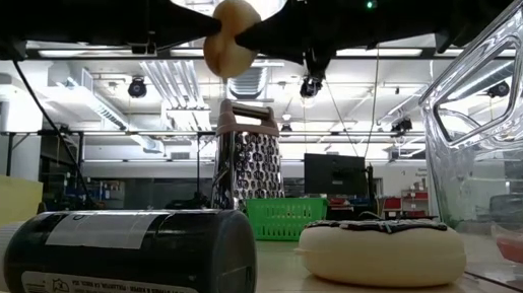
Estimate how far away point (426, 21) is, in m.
0.312
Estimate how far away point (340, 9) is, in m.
0.317
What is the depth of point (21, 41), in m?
0.336
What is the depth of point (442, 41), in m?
0.322
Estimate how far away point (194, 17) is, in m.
0.348
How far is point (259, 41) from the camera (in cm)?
35.2
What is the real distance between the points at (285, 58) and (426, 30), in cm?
13.8
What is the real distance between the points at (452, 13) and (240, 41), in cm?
20.3
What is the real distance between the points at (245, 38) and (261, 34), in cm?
1.9
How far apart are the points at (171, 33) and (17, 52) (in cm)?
15.2
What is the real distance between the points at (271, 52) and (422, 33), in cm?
15.0
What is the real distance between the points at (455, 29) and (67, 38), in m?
0.374
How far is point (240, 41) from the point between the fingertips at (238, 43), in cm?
0.7
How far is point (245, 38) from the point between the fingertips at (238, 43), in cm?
1.3
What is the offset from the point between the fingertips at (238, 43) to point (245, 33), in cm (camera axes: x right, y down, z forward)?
0.8, -0.6, -1.0
